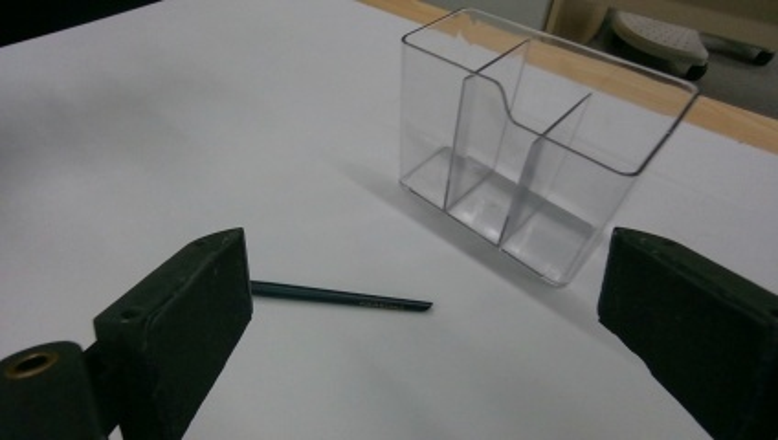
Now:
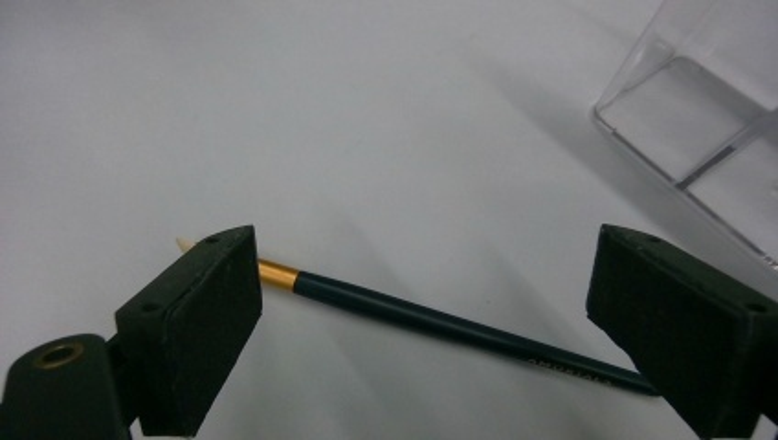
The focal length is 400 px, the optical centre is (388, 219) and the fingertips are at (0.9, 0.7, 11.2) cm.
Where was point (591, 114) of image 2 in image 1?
[398, 182]
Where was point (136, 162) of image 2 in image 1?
[132, 240]
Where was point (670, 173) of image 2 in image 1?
[438, 205]
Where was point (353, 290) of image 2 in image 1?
[280, 286]
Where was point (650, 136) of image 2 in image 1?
[429, 188]
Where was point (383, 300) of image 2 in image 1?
[295, 288]
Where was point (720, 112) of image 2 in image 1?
[467, 172]
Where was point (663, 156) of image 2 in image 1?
[435, 198]
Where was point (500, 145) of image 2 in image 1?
[348, 204]
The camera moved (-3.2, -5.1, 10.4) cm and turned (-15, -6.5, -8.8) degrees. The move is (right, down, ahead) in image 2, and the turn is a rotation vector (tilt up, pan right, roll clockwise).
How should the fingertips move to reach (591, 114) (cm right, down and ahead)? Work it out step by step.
In image 1: (398, 182)
Lens distortion: small
With the camera's turn undone = (398, 182) rotated by (15, 6.5, 8.8) degrees = (460, 76)
Shift in x = 460 - 591 = -131 px
Pixels from centre = 460 - 388 = 72 px
Depth = (focal length × move right - pixels from centre × move ahead) / shift = (400 × (-3.2) - 72 × 10.4) / (-131) = (-1280 - 748.8) / (-131) = -2028.8 / (-131) = 15.5 cm
Right of the camera = (x - centre x) × depth / focal length = (591 - 388) × 15.5 / 400 = 7.9 cm
Down from the camera = (y - centre y) × depth / focal length = (114 - 219) × 15.5 / 400 = -4.1 cm
Offset = (right, down, depth) - fingertips = (7.9, -4.1, 15.5) - (0.9, 0.7, 11.2) = (7.0, -4.8, 4.3) cm
Would the fingertips close on that exact spot? no
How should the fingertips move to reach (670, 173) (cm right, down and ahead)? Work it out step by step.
In image 1: (438, 205)
Lens distortion: small
With the camera's turn undone = (438, 205) rotated by (15, 6.5, 8.8) degrees = (498, 108)
Shift in x = 498 - 670 = -172 px
Pixels from centre = 498 - 388 = 110 px
Depth = (focal length × move right - pixels from centre × move ahead) / shift = (400 × (-3.2) - 110 × 10.4) / (-172) = (-1280 - 1144) / (-172) = -2424 / (-172) = 14.1 cm
Right of the camera ≈ 10.1 cm
Down from the camera ≈ -1.6 cm
Offset = (right, down, depth) - fingertips = (10.1, -1.6, 14.1) - (0.9, 0.7, 11.2) = (9.2, -2.3, 2.9) cm
Would the fingertips close on that exact spot? no
